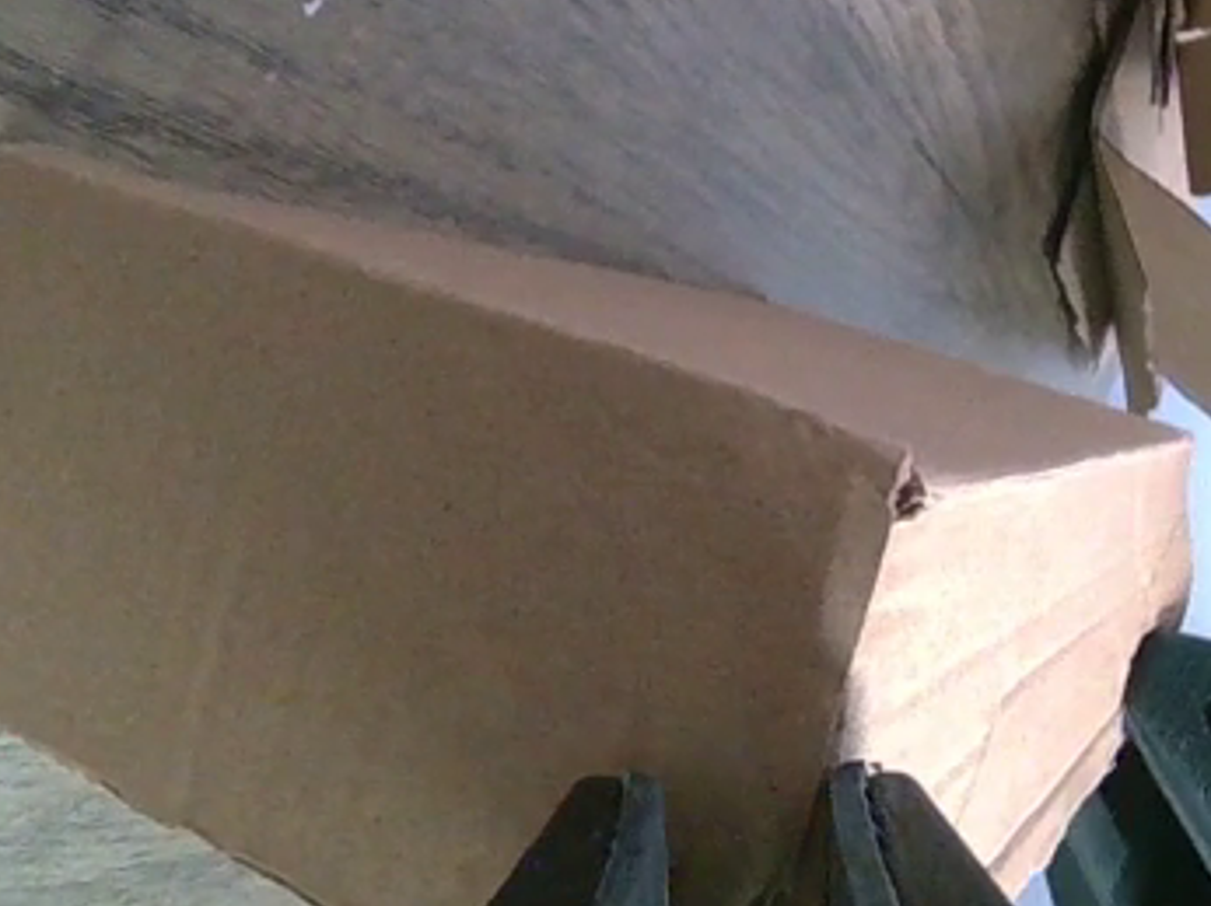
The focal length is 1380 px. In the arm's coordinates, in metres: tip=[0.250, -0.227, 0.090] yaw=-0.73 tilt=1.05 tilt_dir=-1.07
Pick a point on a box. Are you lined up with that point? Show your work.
Box: pixel (344, 533)
Going straight down, the gripper lands at: (523, 729)
Offset right in the image: about 0.005 m (measured parallel to the ground, though from here the point appears left of the landing spot)
Offset up in the image: about 0.005 m
Image right, in the arm's axes = (cos(yaw), sin(yaw)) = (cos(-0.73), sin(-0.73)) = (0.745, -0.667)
Image up, in the arm's axes = (-sin(yaw), cos(yaw)) = (0.667, 0.745)
Move = offset right * image right + offset up * image up = 0.005 * (0.745, -0.667) + 0.005 * (0.667, 0.745) = (0.007, 0.000) m
Goal = tip + move = (0.250, -0.227) + (0.007, 0.000) = (0.257, -0.227) m
Length of the move = sqrt(0.007^2 + 0.000^2) = 0.007 m
Lined up (within 0.02 m)? 0.007 < 0.02, so yes
